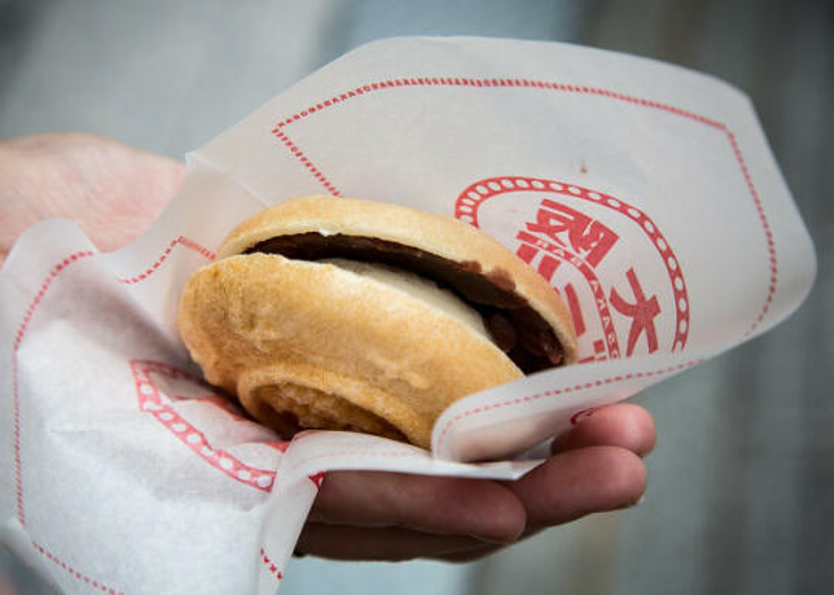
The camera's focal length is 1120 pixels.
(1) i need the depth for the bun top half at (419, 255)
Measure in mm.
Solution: 243 mm
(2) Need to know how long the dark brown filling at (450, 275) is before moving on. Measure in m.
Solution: 0.07 m
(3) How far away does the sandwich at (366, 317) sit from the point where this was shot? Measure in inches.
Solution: 9 in
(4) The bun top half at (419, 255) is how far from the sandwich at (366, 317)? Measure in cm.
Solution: 2 cm
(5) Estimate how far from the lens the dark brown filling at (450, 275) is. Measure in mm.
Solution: 252 mm
